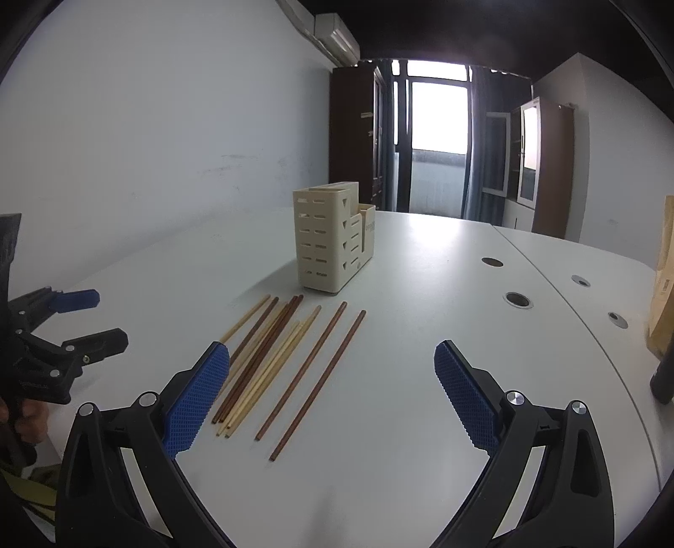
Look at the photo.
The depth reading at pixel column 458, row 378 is 0.083 meters.
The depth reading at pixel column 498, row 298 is 0.400 meters.
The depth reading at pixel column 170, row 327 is 0.319 meters.
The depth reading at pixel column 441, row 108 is 2.598 meters.
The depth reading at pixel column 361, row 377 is 0.259 meters.
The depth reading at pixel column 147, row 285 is 0.436 meters.
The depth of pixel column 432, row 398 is 0.227 meters.
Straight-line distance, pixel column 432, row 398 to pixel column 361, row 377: 0.079 meters.
